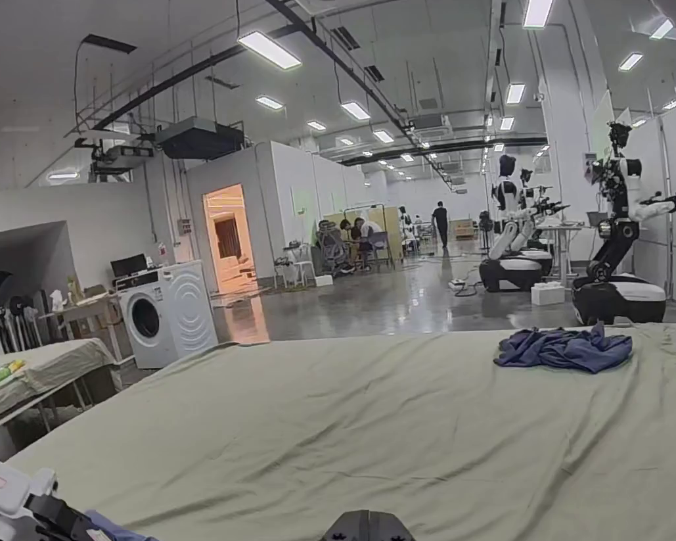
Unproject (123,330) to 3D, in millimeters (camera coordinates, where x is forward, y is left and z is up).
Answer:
(3339, 2143, -491)

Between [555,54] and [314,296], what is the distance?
5682 mm

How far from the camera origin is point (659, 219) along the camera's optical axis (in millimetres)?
2727

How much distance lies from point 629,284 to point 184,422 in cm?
275.8

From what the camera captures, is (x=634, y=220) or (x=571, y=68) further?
(x=571, y=68)

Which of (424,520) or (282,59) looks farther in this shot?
(282,59)

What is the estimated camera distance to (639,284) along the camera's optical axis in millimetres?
2079

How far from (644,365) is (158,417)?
119.9 centimetres

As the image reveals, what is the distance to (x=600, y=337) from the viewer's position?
2.542ft

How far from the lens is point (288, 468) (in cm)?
52.8

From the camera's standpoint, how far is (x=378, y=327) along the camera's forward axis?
10.791ft

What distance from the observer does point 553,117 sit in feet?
17.212

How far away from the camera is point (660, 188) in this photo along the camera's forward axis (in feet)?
8.586

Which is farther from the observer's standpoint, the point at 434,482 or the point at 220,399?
the point at 220,399

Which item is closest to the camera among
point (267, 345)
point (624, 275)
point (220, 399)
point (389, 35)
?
point (220, 399)

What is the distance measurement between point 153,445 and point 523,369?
848 mm

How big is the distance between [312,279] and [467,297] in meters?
3.556

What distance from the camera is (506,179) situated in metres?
4.066

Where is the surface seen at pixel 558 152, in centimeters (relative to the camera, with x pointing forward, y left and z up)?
(529.4, -346.1, 211.3)

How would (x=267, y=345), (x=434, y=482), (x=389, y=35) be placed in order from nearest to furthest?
1. (x=434, y=482)
2. (x=267, y=345)
3. (x=389, y=35)

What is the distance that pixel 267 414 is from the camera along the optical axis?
75.0cm

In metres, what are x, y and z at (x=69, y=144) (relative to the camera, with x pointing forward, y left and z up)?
(5.949, 5.109, 2.728)

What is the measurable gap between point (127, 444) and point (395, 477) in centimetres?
60.9
